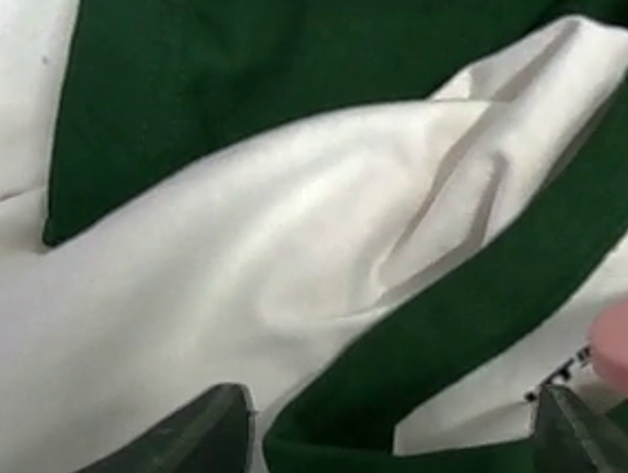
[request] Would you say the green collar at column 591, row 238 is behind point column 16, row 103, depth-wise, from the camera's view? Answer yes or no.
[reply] No.
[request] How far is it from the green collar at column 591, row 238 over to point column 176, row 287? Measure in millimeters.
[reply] Approximately 90 millimeters.
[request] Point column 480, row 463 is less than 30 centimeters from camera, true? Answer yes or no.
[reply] Yes.
